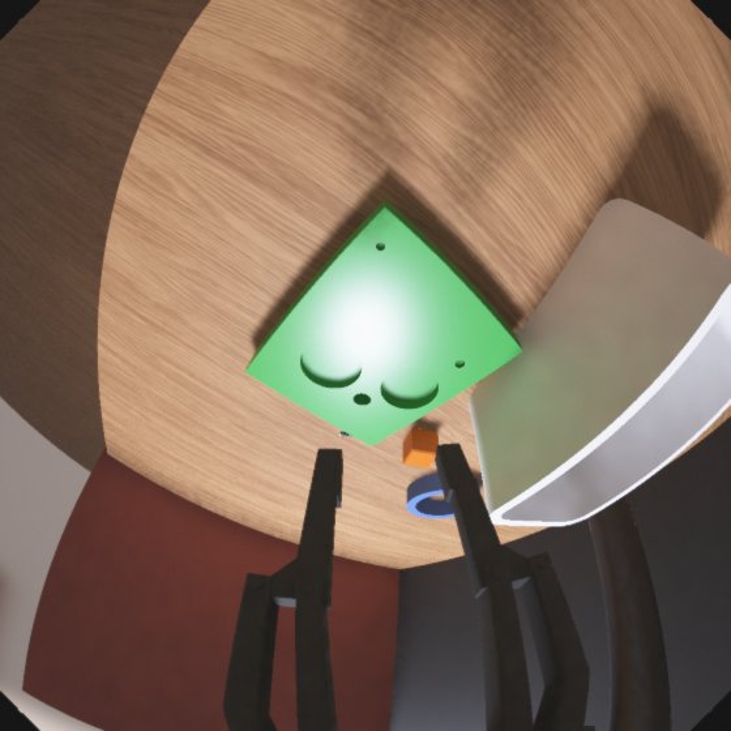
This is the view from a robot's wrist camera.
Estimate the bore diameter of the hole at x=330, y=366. 44 mm
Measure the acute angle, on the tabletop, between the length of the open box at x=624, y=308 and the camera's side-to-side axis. 71 degrees
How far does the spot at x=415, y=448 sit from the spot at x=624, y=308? 207 mm
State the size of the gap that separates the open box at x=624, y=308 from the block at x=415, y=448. 42 mm
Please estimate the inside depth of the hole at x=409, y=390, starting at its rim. 8 mm
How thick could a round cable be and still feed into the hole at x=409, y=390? 43 mm
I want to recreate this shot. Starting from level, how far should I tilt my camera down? 49 degrees
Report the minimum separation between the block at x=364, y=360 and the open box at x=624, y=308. 5 mm
